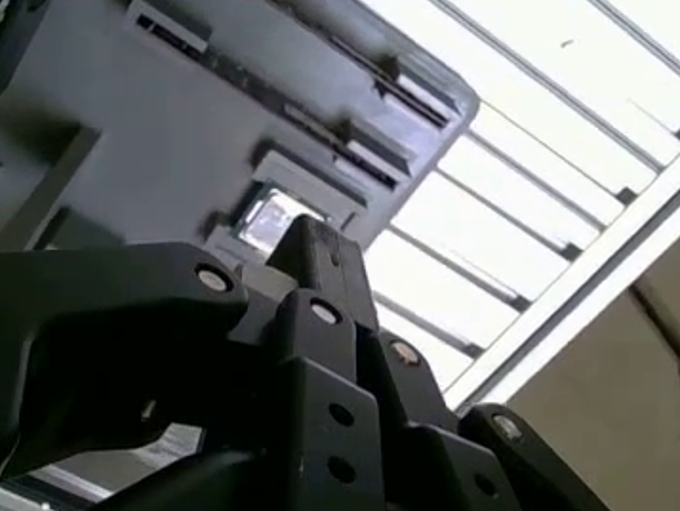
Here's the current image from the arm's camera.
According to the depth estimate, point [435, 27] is 13.6 inches from the camera.
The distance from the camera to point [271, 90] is 13.7 inches.
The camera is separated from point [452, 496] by 3.5 inches.
